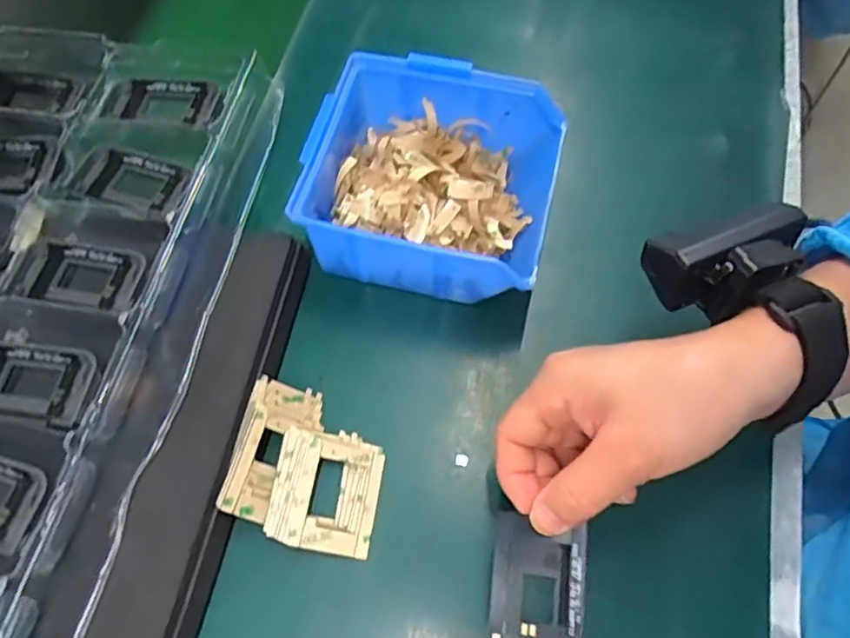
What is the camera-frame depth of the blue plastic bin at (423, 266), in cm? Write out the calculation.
Opposite edges: (303, 147), (551, 202)
True size parallel to the image plane ~ 15.2 cm
Size in the image = sqrt((551 - 303)**2 + (202 - 147)**2) = 254 px
Focal length ~ 620 px
Distance from the camera = focal length * true size / size in the image = 620 * 15.2 / 254 = 37.1 cm
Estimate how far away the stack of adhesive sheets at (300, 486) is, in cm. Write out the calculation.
Opposite edges: (340, 432), (317, 552)
True size parallel to the image plane ~ 6.2 cm
Size in the image = sqrt((340 - 317)**2 + (552 - 432)**2) = 122 px
Distance from the camera = focal length * true size / size in the image = 620 * 6.2 / 122 = 31.5 cm
